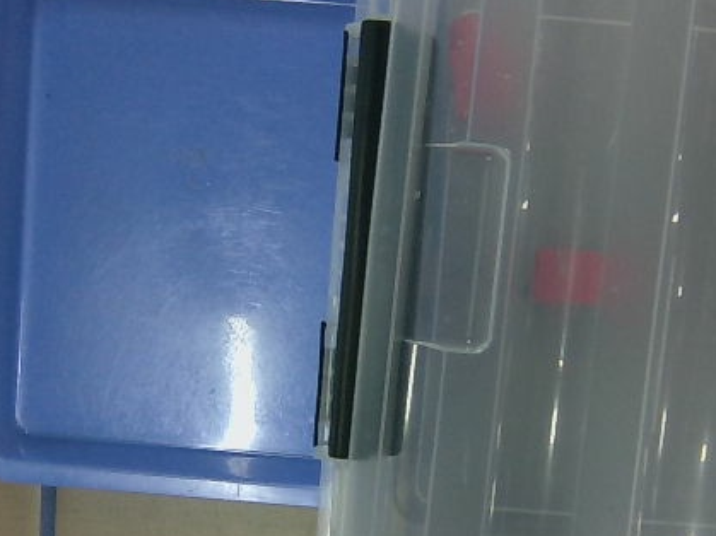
1. Depth to point column 308, row 509, please.
19.7 in
2. Which one is farther, camera-wise: point column 0, row 164 or point column 344, row 221?
point column 0, row 164
3. What is the range offset of point column 199, row 378 behind point column 419, row 113?
7.1 in
4. Depth check: is point column 212, row 383 in front of point column 542, row 297 from the camera's point of view? Reply YES or NO.
NO
5. Quick check: how far is point column 344, row 221 from point column 308, row 509?
9.7 in
